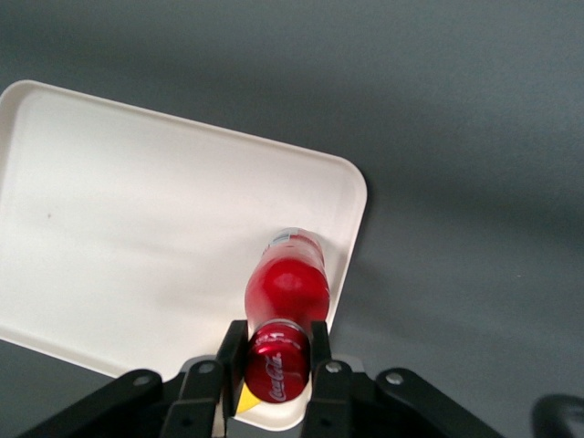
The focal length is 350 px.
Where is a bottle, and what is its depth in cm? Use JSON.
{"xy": [286, 291], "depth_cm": 18.3}
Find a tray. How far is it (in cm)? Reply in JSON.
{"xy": [140, 214], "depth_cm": 34.9}
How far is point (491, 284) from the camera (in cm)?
31.5
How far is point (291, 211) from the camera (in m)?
0.331
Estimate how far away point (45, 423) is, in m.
0.085
